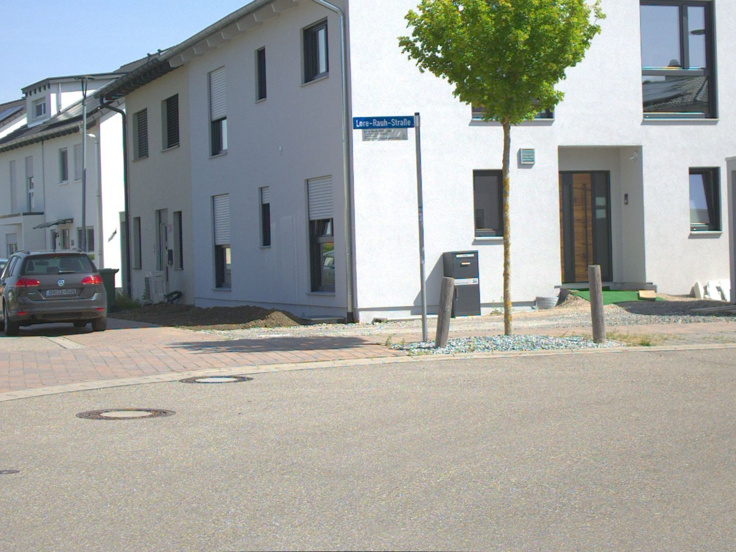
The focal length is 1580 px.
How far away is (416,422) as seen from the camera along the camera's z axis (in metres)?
12.8

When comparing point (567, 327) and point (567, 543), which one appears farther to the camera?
point (567, 327)

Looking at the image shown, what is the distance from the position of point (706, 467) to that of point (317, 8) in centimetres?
1994

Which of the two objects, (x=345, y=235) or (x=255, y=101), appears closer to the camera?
(x=345, y=235)

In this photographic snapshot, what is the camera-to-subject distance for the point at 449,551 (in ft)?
25.7

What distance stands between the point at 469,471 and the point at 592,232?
19540 mm

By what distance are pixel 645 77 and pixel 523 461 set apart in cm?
1891

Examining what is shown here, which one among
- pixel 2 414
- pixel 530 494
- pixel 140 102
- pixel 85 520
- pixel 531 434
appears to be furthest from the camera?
pixel 140 102

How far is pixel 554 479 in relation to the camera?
9.98 metres

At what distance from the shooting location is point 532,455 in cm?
1097

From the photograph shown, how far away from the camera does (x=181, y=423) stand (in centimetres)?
1281

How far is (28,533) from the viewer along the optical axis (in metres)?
8.14

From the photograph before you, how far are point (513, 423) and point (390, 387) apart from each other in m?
3.02

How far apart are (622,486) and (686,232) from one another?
19.8 m

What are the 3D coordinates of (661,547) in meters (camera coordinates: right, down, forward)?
(1.47, 1.35, 7.92)

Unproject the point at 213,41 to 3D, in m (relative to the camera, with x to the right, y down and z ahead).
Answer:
(-3.40, -5.12, 34.60)

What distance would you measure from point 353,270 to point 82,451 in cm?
1653

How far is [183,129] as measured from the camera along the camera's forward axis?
40.6 meters

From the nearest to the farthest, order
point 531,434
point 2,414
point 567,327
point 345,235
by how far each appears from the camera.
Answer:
point 531,434 → point 2,414 → point 567,327 → point 345,235

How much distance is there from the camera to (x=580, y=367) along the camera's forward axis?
17302 mm

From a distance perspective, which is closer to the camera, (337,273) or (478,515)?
(478,515)

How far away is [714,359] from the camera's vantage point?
18.0 meters

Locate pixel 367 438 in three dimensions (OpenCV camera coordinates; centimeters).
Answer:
(0, 121, 1183)
